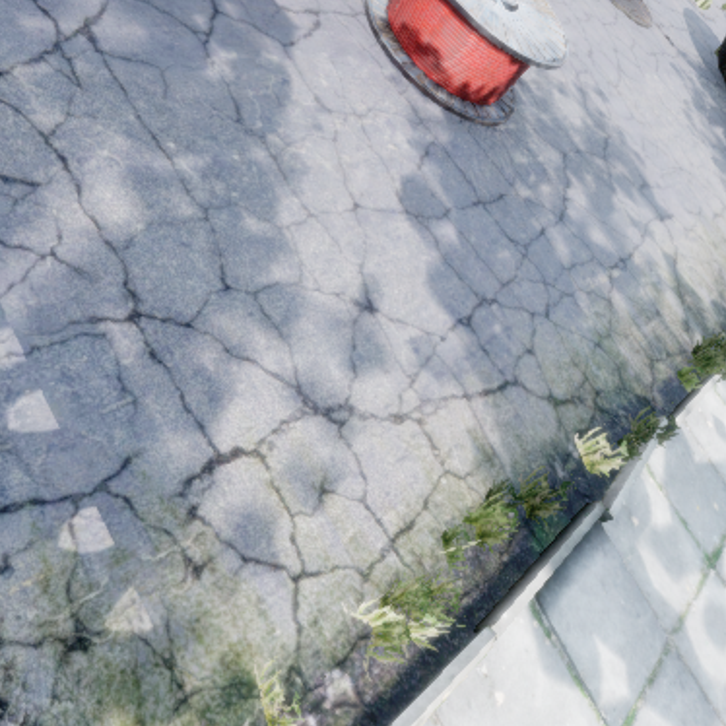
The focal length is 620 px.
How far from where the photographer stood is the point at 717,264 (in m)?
8.29

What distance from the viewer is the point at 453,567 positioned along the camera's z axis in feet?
12.3

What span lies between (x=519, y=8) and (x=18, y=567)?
6.48 meters

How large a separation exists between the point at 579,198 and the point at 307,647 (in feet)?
18.6

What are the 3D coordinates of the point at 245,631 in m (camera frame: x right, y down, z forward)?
(-0.54, 1.23, 3.04)

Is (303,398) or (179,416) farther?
(303,398)

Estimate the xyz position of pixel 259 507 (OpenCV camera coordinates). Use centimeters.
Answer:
(-53, 73, 332)

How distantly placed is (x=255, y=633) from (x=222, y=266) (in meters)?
2.04

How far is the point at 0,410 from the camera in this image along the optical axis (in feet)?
9.42

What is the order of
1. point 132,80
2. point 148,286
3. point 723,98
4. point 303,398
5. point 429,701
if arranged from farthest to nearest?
point 723,98
point 132,80
point 303,398
point 148,286
point 429,701

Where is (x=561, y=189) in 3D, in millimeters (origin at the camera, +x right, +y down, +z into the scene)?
(2260, -1983, 6772)

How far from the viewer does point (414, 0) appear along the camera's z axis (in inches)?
230

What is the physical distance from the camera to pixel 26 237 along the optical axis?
128 inches

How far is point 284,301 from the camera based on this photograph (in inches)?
157

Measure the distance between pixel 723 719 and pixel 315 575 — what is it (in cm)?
332

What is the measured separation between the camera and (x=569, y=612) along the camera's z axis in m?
4.09

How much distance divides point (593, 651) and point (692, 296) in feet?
16.3

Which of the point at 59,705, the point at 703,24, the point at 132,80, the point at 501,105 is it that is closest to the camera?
the point at 59,705

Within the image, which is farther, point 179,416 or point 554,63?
point 554,63

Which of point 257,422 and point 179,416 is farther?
point 257,422

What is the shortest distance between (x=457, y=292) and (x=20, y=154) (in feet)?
10.2

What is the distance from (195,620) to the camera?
2.95m

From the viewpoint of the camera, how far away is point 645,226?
756 centimetres
